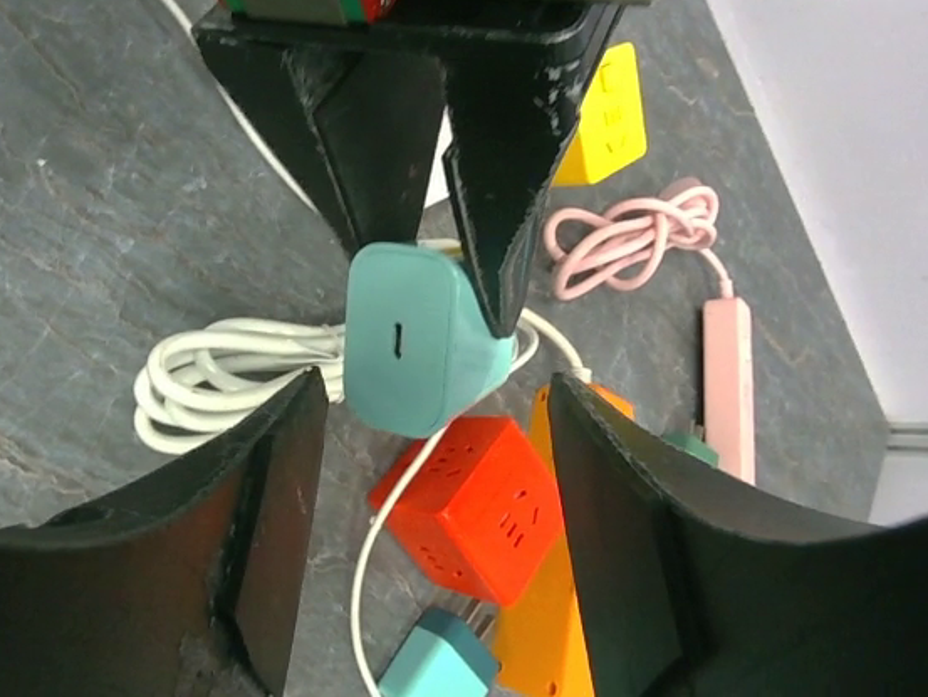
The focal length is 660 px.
**Question:** Jaw opening for the red cube-shaped socket block? No need to be exact.
**Answer:** 70 millimetres

**Question:** If I drew a straight line from the red cube-shaped socket block @ (x=474, y=509) to the dark grey stone-look table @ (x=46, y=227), how long would it be? No need to be exact.
**Answer:** 201 millimetres

**Question:** If I'm looking through this camera, how far away is the red cube-shaped socket block? No need to be exact.
**Answer:** 276 millimetres

